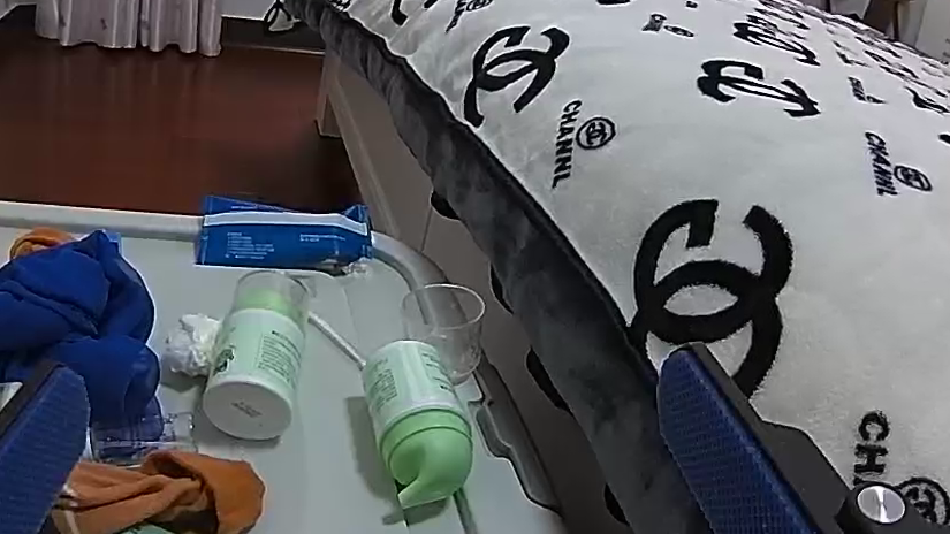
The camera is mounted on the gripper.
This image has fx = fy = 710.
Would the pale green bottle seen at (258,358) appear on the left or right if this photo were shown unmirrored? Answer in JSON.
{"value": "left"}
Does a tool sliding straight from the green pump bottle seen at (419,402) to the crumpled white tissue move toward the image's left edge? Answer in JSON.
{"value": "yes"}
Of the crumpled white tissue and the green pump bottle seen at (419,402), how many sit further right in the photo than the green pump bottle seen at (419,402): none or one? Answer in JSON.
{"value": "none"}
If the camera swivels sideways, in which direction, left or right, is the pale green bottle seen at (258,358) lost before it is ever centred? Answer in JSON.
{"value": "right"}
